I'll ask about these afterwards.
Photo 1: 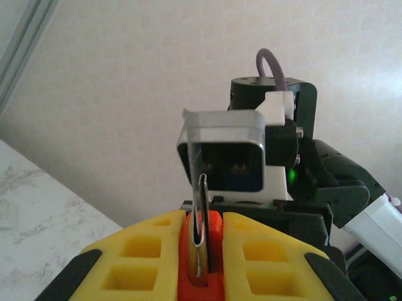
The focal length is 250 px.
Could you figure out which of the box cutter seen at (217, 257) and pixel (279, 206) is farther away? Pixel (279, 206).
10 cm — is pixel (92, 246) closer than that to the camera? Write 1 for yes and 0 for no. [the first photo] 1
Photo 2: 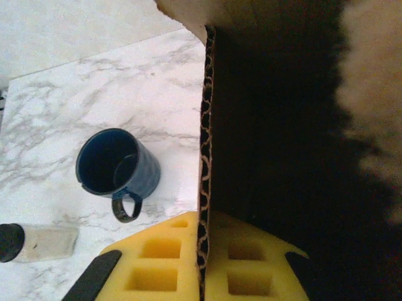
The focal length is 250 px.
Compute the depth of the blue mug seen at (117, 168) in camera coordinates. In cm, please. 39 cm.
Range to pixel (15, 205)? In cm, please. 42 cm.
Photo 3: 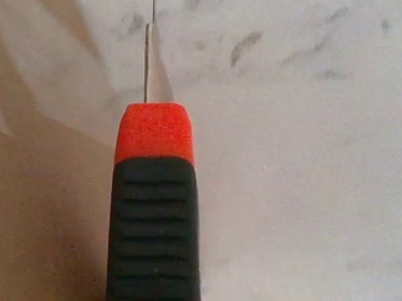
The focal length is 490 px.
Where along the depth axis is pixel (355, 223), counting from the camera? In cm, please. 17 cm.
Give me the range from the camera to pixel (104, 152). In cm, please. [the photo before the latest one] 36 cm.
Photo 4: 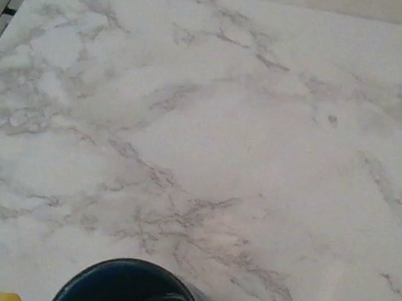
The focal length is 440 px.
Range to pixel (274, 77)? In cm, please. 34 cm.
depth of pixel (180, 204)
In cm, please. 32 cm.
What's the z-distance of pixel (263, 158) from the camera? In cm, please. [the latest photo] 32 cm.
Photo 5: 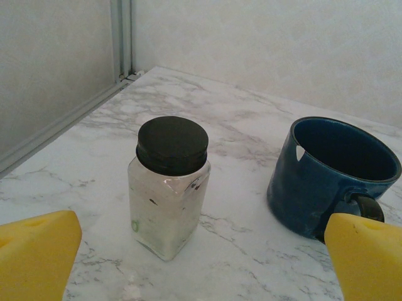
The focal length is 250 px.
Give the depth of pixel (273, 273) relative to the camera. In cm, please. 20 cm.
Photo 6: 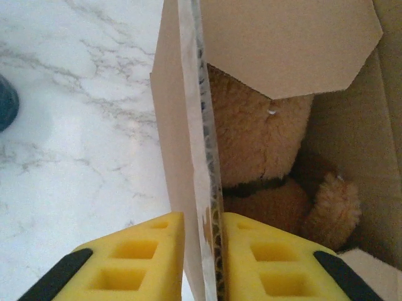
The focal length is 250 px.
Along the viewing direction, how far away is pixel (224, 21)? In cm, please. 13 cm.
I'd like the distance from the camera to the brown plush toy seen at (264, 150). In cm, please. 18 cm.
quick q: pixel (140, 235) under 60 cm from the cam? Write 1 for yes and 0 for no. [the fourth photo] 1
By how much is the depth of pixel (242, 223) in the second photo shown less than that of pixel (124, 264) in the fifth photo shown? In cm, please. 11 cm.
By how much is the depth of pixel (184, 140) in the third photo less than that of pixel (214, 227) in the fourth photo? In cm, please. 22 cm.
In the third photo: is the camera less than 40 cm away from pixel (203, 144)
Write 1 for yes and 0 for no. 1
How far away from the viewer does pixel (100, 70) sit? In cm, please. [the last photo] 32 cm.
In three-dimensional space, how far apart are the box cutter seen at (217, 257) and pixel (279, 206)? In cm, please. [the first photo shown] 9 cm.
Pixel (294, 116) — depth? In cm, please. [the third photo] 18 cm.
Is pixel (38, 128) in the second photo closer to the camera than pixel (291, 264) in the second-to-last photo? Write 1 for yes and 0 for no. 0
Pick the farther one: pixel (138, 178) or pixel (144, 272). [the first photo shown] Pixel (138, 178).
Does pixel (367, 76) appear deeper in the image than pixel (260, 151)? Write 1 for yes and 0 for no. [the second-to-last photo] 1
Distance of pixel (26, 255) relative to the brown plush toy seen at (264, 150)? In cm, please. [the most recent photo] 28 cm.
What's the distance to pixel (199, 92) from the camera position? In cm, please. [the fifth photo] 44 cm.
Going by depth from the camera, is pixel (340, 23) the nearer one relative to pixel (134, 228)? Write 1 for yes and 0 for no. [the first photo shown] 0
